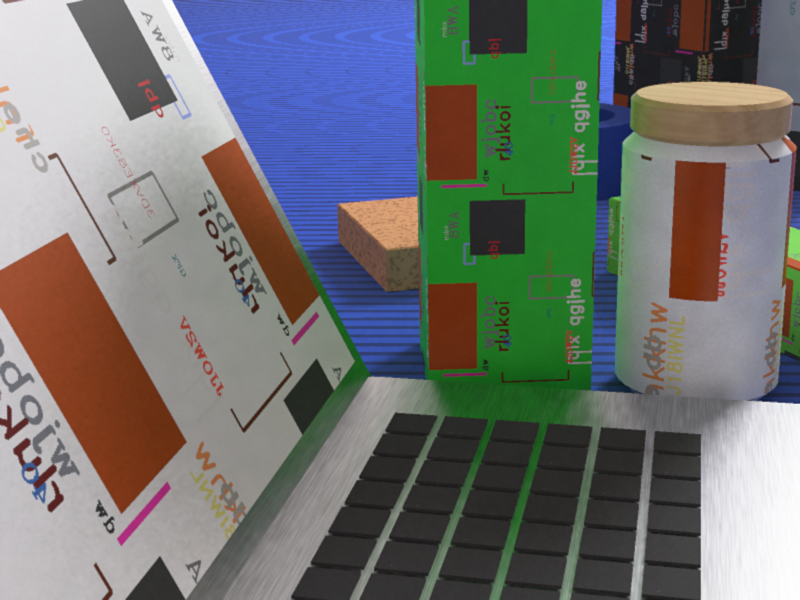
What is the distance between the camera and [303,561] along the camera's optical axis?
372 mm

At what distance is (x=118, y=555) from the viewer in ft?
1.046

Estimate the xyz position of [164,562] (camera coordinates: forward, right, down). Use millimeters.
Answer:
(335, -62, 69)

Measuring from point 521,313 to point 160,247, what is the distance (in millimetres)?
165

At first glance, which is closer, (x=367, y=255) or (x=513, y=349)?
(x=513, y=349)

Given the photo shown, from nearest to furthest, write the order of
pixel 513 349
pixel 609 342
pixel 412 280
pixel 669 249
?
pixel 669 249 < pixel 513 349 < pixel 609 342 < pixel 412 280

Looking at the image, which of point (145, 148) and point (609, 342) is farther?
point (609, 342)

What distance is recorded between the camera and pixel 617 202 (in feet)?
2.169

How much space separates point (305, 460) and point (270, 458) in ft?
0.081

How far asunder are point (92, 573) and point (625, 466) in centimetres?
19.2

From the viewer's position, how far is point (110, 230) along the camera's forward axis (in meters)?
0.377

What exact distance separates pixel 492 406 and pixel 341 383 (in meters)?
0.058

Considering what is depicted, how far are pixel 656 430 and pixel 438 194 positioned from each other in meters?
0.121

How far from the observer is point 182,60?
46.9 cm

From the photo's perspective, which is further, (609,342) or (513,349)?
(609,342)

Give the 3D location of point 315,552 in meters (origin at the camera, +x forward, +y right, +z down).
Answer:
(0.377, -0.025, 0.075)

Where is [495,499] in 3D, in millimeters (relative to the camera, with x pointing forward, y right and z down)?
(405, 30, 64)

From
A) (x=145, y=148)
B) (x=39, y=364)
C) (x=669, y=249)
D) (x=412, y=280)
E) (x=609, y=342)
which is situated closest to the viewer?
(x=39, y=364)

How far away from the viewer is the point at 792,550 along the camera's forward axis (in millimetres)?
373

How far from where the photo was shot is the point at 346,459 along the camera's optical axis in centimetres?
43.8

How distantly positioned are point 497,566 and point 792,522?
0.313 ft

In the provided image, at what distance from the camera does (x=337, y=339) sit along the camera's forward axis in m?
0.496

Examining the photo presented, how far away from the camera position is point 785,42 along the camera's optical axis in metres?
0.823
